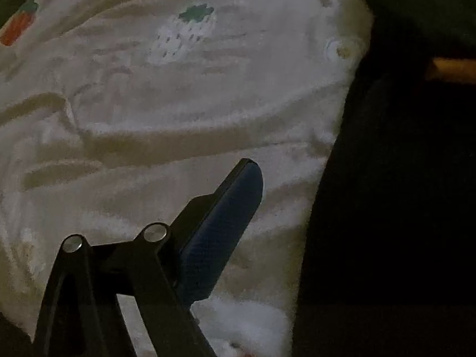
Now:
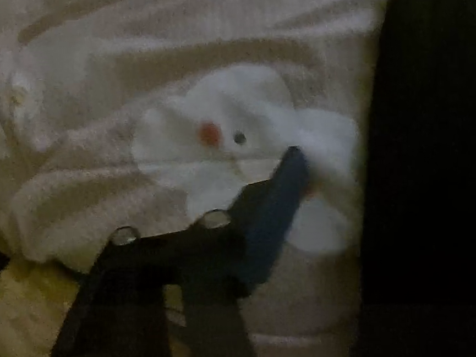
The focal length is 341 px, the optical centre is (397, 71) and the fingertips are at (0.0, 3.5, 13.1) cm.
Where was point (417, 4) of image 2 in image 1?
[355, 186]
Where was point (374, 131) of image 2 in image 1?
[299, 319]
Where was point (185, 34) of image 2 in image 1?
[145, 217]
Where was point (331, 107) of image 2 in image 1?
[265, 299]
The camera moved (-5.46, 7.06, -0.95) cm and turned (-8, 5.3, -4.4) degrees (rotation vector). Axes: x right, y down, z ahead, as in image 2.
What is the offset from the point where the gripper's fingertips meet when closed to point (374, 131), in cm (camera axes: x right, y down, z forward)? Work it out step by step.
Match in image 1: (299, 319)
Lens distortion: too large to triangulate
Depth ~ 13.6 cm
Right of the camera = (x - centre x) * depth / focal length = (374 - 397) * 13.6 / 341 = -0.9 cm
Down from the camera = (y - centre y) * depth / focal length = (131 - 71) * 13.6 / 341 = 2.4 cm
From the fingertips = (right, down, depth) - fingertips = (-0.9, 2.4, 13.6) - (0.0, 3.5, 13.1) = (-0.9, -1.1, 0.5) cm
Between the fingers? maybe
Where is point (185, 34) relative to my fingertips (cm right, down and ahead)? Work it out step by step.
Match in image 1: (145, 217)
Lens distortion: too large to triangulate
Depth ~ 14.2 cm
Right of the camera ~ -10.3 cm
Down from the camera ~ -1.8 cm
From the fingertips = (right, down, depth) - fingertips = (-10.3, -1.8, 14.2) - (0.0, 3.5, 13.1) = (-10.3, -5.3, 1.1) cm
Between the fingers? no
